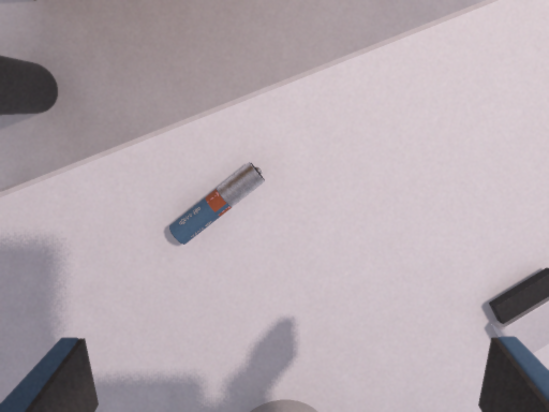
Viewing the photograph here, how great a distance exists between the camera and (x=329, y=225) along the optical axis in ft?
0.598

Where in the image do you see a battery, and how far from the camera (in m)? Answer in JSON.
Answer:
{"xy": [217, 203], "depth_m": 0.163}

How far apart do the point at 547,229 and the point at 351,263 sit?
9.9cm

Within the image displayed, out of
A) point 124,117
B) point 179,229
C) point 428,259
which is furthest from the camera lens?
point 124,117

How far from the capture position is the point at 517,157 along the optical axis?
0.604ft

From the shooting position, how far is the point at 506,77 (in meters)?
0.174

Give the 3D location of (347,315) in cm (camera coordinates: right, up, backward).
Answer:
(3.6, -5.4, -19.5)

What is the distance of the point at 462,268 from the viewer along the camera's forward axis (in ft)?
0.641

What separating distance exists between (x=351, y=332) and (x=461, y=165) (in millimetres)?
95

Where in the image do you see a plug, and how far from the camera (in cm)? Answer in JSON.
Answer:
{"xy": [524, 312], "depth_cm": 19.6}

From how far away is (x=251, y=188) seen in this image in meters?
0.164

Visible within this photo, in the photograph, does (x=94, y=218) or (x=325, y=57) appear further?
(x=325, y=57)

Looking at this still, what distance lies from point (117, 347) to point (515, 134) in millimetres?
207

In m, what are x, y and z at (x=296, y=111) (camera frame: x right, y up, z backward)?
(0.009, 0.040, -0.168)

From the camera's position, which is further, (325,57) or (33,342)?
(325,57)

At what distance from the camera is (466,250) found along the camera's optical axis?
19.3 centimetres

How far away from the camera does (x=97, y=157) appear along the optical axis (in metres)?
0.165

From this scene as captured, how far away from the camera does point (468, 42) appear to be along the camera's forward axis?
0.169 metres

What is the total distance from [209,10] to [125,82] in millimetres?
202
